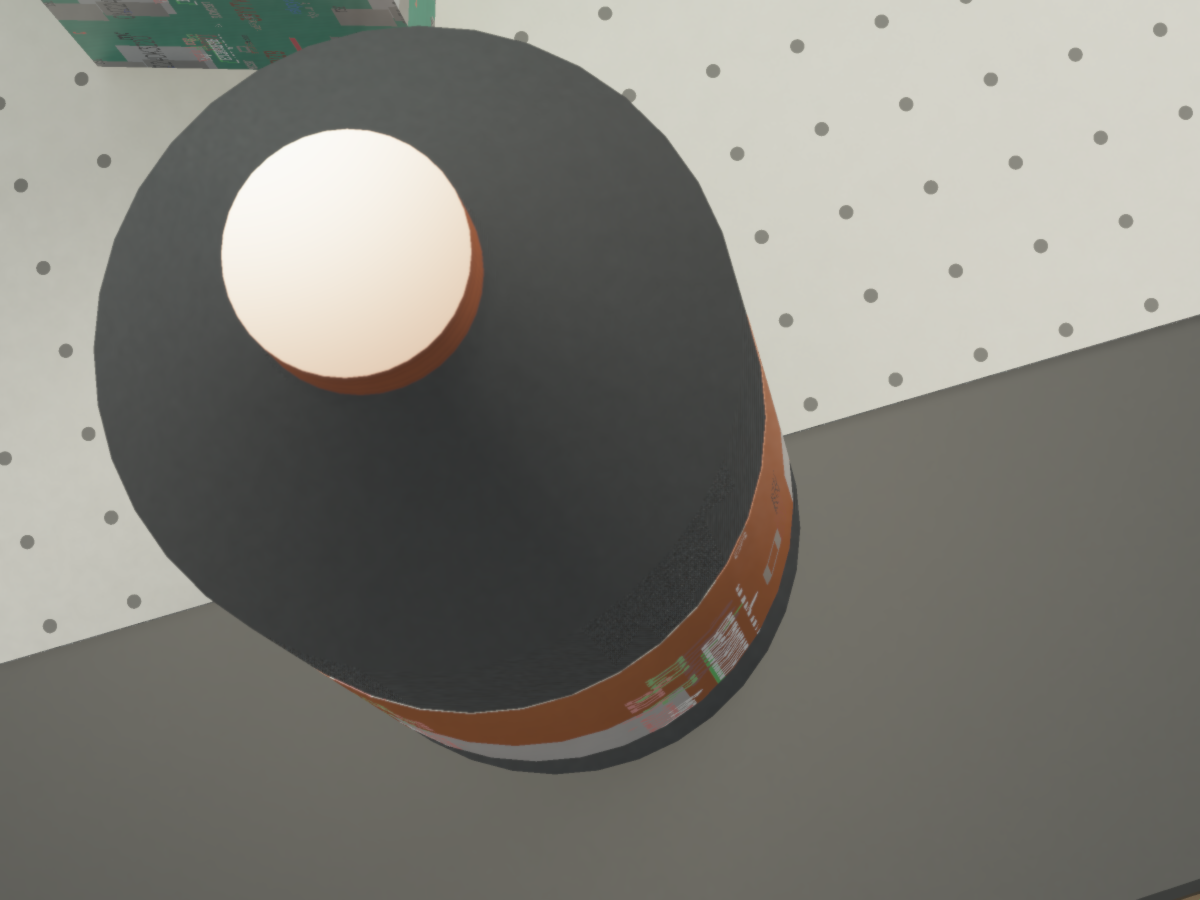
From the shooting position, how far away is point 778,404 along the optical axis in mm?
920

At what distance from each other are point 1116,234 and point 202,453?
11.62 inches

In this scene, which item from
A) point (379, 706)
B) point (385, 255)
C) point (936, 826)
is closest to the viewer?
point (385, 255)

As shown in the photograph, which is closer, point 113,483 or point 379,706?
point 379,706

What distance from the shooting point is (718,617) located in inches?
31.42

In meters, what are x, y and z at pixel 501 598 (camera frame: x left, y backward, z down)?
(0.013, -0.673, 0.020)

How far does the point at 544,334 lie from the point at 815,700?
0.279 meters

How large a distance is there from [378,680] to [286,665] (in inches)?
8.52

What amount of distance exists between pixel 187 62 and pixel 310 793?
13.4 cm

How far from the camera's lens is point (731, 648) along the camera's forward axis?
849 mm

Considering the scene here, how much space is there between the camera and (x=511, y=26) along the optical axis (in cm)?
93.2

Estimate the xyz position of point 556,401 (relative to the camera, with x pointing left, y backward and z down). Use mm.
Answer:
(6, -652, -6)

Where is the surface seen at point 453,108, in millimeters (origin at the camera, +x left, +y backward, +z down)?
(19, -663, -44)

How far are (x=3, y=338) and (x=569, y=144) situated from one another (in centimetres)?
28.3

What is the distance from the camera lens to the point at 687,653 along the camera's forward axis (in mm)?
799

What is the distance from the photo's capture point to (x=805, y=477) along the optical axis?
92.0 centimetres

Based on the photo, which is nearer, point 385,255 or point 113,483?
point 385,255

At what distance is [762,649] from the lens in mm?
904

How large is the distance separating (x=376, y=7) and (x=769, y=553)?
0.122m

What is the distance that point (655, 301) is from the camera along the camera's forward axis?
2.194 feet

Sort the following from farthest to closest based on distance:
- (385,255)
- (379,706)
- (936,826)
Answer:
(936,826) > (379,706) > (385,255)

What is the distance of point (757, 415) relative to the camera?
0.739 metres
